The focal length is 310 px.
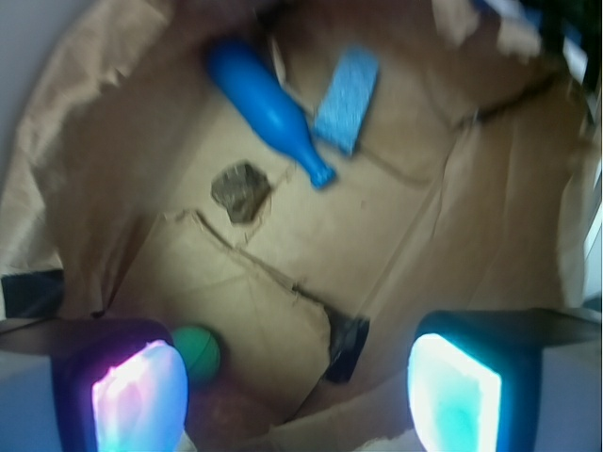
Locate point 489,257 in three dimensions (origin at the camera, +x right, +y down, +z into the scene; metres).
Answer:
(0.110, 0.015, 0.164)

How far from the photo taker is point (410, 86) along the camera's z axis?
213 mm

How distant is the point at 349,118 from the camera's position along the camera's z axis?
18.5cm

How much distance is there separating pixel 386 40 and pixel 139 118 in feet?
0.55

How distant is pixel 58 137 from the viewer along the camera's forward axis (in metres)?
0.12

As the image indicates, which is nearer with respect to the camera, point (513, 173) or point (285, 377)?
point (513, 173)

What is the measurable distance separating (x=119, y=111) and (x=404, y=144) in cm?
17.9

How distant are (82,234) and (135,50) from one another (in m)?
0.11

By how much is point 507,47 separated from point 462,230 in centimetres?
11.5

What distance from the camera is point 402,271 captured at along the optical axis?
21.0 centimetres

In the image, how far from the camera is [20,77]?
12.7 centimetres

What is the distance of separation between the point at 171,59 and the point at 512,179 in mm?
201

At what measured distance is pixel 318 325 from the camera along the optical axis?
20.6cm

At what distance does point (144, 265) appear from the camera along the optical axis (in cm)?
21.5

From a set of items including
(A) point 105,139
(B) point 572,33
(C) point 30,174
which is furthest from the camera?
(A) point 105,139

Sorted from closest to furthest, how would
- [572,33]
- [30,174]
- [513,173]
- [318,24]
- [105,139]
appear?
[572,33] → [30,174] → [513,173] → [105,139] → [318,24]

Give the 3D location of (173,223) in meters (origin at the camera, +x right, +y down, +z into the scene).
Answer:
(-0.078, -0.005, 0.215)

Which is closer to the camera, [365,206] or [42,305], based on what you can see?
[42,305]

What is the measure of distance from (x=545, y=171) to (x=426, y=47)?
10.8 centimetres

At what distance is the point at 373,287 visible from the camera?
211 millimetres

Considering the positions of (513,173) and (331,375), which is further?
(331,375)

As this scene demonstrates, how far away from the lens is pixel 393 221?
8.33 inches

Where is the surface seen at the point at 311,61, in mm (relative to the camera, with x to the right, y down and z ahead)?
(17, -118, 214)
